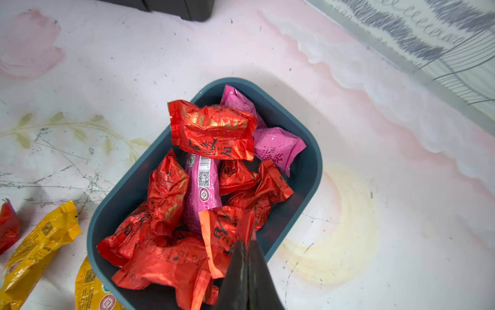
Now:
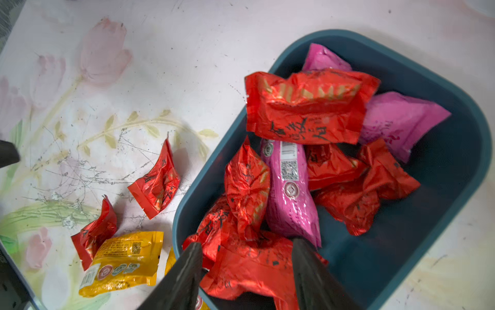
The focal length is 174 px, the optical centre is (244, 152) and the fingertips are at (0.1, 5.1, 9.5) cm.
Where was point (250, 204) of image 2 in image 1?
[165, 205]
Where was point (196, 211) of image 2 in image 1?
[118, 214]
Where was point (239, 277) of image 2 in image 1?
[143, 271]
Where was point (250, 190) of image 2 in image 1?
[168, 194]
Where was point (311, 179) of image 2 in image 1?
[222, 186]
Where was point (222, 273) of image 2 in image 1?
[131, 268]
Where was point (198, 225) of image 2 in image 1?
[117, 227]
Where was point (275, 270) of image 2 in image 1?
[174, 264]
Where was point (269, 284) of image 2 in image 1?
[167, 276]
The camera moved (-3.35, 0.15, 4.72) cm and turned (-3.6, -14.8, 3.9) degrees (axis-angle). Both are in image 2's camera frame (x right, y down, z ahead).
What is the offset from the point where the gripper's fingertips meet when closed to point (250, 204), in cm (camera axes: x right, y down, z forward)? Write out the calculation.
Same point in image 1: (165, 205)
Lens distortion: small
Corrected for the turn = (165, 205) rotated by (3.6, 14.8, -3.9) degrees = (218, 193)
Disparity in x = 218 − 250 = -32 px
Pixels from centre = 218 − 244 = -26 px
Depth = (focal length × move right − pixels from centre × move ahead) ÷ disparity = (174 × (-3.35) − (-26) × 4.72) ÷ (-32) = (-582.9 − (-122.72)) ÷ (-32) = -460.18 ÷ (-32) = 14.4 cm
Right of the camera ≈ 0.5 cm
Down from the camera ≈ 4.0 cm
Offset = (right, down, depth) − fingertips = (0.5, 4.0, 14.4) − (0.1, 5.1, 9.5) = (0.4, -1.1, 4.9) cm
Is that point where the fingertips would close? no
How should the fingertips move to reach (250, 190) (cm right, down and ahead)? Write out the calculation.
Same point in image 1: (168, 194)
Lens distortion: small
Corrected for the turn = (168, 194) rotated by (3.6, 14.8, -3.9) degrees = (220, 183)
Disparity in x = 220 − 250 = -30 px
Pixels from centre = 220 − 244 = -24 px
Depth = (focal length × move right − pixels from centre × move ahead) ÷ disparity = (174 × (-3.35) − (-24) × 4.72) ÷ (-30) = (-582.9 − (-113.28)) ÷ (-30) = -469.62 ÷ (-30) = 15.7 cm
Right of the camera ≈ 0.5 cm
Down from the camera ≈ 3.2 cm
Offset = (right, down, depth) − fingertips = (0.5, 3.2, 15.7) − (0.1, 5.1, 9.5) = (0.4, -1.9, 6.2) cm
Is that point where the fingertips would close? no
